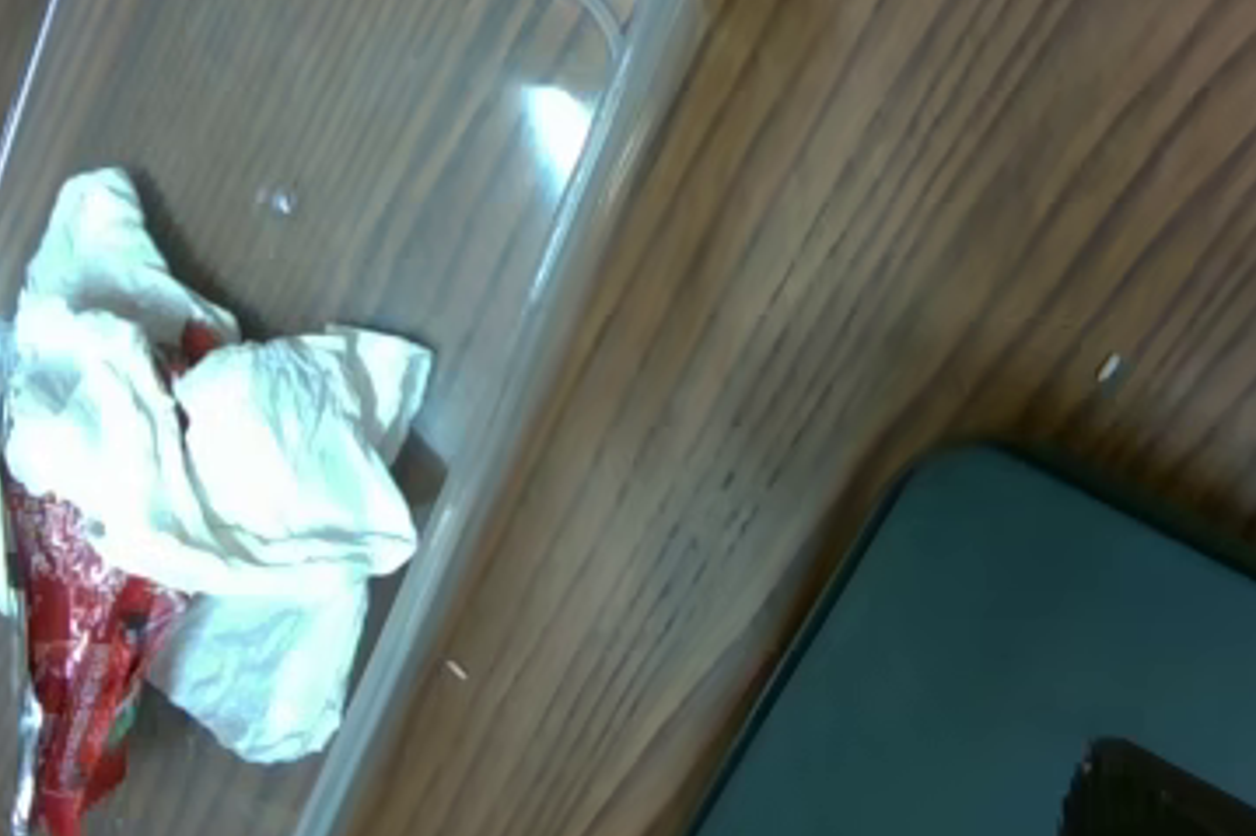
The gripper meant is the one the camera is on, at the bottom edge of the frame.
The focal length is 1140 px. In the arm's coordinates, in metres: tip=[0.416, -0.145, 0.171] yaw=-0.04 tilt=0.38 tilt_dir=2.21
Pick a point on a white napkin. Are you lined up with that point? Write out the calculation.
White napkin: at (236, 505)
Spot straight below the gripper: (702, 433)
Error right in the picture ≈ -0.102 m
Error up in the picture ≈ -0.016 m
Picture right, in the arm's axes = (cos(yaw), sin(yaw)) = (cos(-0.04), sin(-0.04)) = (0.999, -0.040)
Picture up, in the arm's axes = (-sin(yaw), cos(yaw)) = (0.040, 0.999)
Move = error right × picture right + error up × picture up = -0.102 × (0.999, -0.040) + (-0.016) × (0.040, 0.999) = (-0.103, -0.012) m
New position = tip + move = (0.416, -0.145) + (-0.103, -0.012) = (0.313, -0.157) m
Length of the move = √((-0.103)² + (-0.012)²) = 0.104 m
Lined up (within 0.02 m)? 0.104 ≥ 0.02, so no
